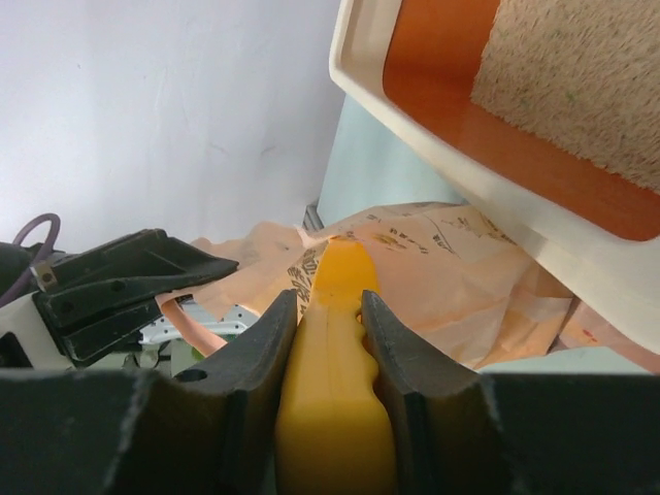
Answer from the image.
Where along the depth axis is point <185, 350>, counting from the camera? Looks like 96 centimeters.
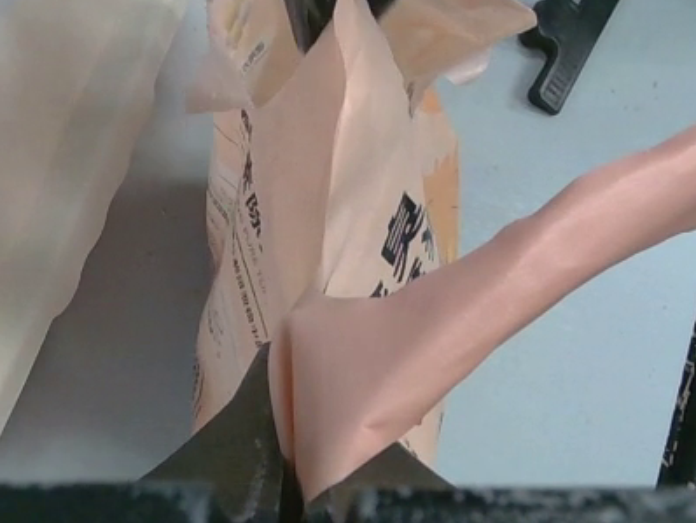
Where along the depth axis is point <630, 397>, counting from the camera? Looks like 39 centimeters.
